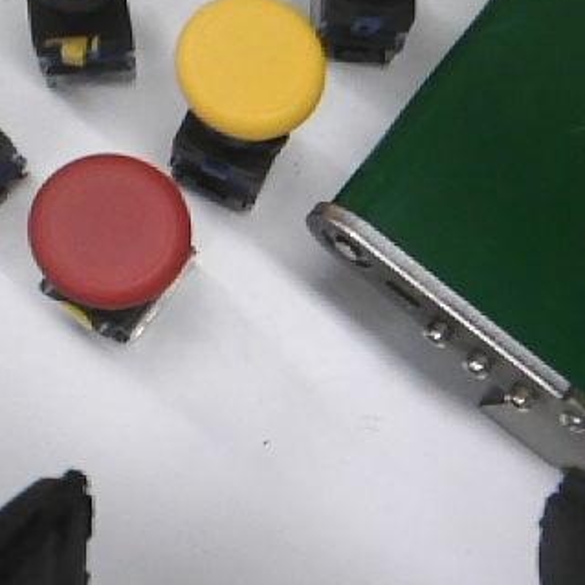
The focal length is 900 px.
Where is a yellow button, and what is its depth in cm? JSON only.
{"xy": [250, 61], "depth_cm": 22.7}
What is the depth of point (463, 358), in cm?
25.1
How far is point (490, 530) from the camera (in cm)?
29.9
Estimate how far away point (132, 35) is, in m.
0.274
